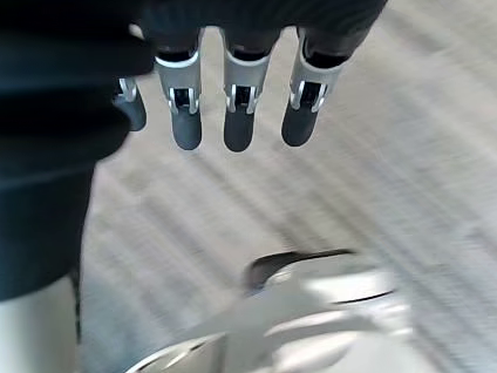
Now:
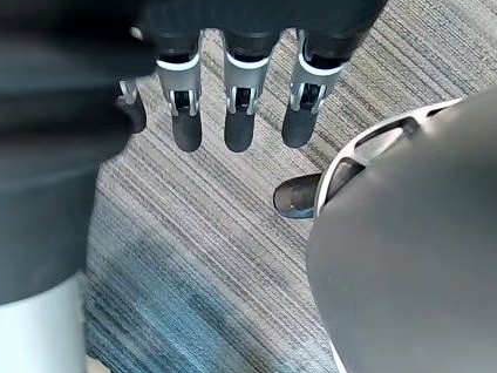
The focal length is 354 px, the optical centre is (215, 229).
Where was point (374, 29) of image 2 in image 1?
[344, 131]
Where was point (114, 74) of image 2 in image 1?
on the gripper
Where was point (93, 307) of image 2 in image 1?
out of view
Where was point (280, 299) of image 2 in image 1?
out of view
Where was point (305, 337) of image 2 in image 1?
out of view
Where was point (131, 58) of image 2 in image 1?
on the gripper
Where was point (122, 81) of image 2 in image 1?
on the gripper
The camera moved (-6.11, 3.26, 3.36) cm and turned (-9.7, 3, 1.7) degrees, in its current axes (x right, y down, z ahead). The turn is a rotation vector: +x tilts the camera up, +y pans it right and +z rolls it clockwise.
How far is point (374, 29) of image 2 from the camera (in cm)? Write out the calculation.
Match in image 1: (344, 131)
Lens distortion: small
With the camera's turn undone = (344, 131) rotated by (9.7, -3, -1.7) degrees = (327, 61)
Shift in x = 327 - 374 = -47 px
Pixels from centre = 327 - 215 = 112 px
Depth = (focal length * move right - pixels from centre * move ahead) / shift = (354 * (-6.11) - 112 * 3.36) / (-47) = (-2162.94 - 376.32) / (-47) = -2539.26 / (-47) = 54.0 cm
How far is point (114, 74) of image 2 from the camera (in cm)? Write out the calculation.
Match in image 1: it moves with the camera, so can't triangulate
Depth by eye ≈ 5.5 cm
